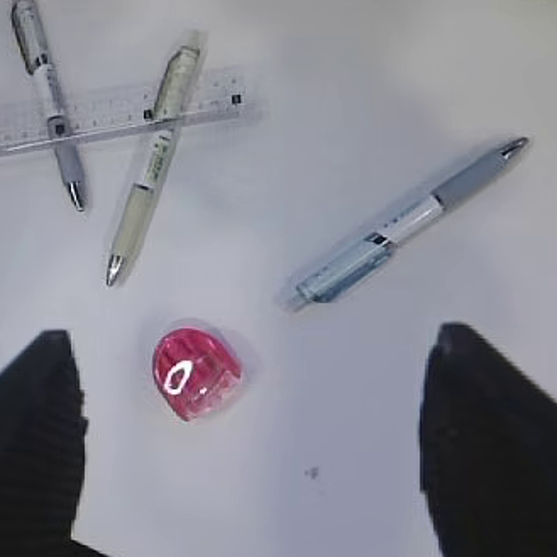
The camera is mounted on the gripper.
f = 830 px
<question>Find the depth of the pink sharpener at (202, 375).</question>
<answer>Estimated at 40.4 centimeters.</answer>
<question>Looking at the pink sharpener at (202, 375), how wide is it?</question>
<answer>It measures about 4.1 centimeters.</answer>
